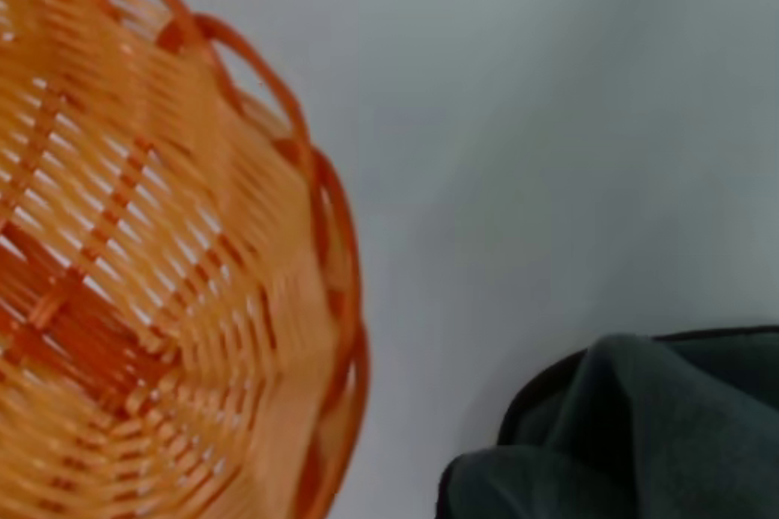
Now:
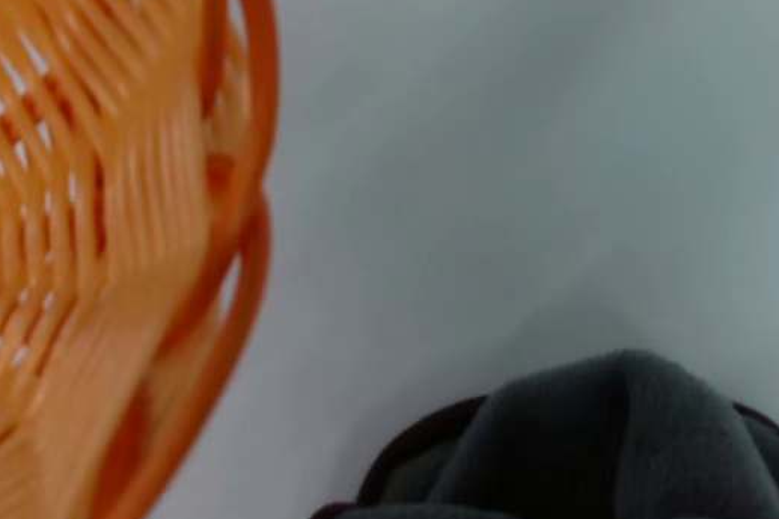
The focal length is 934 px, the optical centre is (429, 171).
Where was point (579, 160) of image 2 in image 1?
[640, 155]
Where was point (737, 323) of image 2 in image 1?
out of view
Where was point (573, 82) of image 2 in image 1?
[624, 89]
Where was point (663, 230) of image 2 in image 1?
[724, 202]
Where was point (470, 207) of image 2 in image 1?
[553, 210]
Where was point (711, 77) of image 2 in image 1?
[747, 62]
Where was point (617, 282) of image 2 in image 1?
[689, 254]
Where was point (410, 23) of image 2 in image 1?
[477, 65]
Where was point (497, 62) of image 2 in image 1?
[556, 84]
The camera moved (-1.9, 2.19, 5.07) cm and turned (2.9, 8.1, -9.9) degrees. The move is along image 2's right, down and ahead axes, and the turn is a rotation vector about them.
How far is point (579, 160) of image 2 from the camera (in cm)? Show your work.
In image 1: (640, 155)
Lens distortion: small
Corrected for the turn = (640, 155) rotated by (-2.9, -8.1, 9.9) degrees = (501, 227)
Shift in x = 501 - 579 = -78 px
Pixels from centre = 501 - 429 = 72 px
Depth = (focal length · move right - pixels from centre · move ahead) / shift = (934 · (-1.9) - 72 · 5.07) / (-78) = (-1774.6 - 365.04) / (-78) = -2139.64 / (-78) = 27.4 cm
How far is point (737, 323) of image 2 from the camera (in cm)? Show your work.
In image 1: out of view, so can't triangulate
Depth ≈ 26.7 cm
